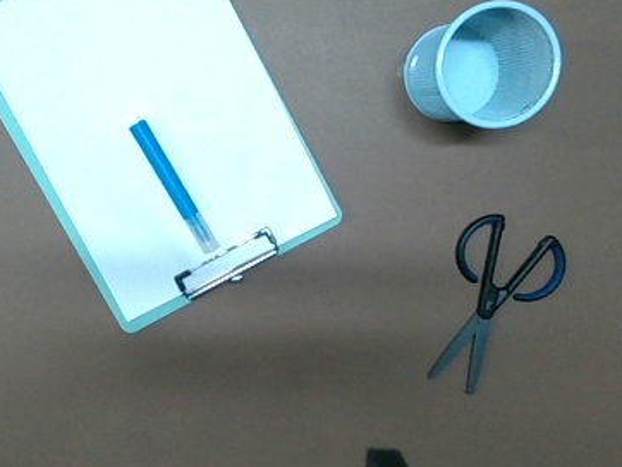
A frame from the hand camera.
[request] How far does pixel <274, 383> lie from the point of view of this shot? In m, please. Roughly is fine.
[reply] approximately 0.61 m
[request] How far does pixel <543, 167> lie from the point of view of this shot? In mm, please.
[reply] approximately 609 mm
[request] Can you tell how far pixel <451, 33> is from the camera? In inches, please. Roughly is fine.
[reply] approximately 19 in
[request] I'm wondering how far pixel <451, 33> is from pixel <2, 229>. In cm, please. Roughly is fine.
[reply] approximately 40 cm
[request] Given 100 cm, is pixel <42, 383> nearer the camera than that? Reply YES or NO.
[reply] YES
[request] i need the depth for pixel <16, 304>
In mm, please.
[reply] approximately 571 mm
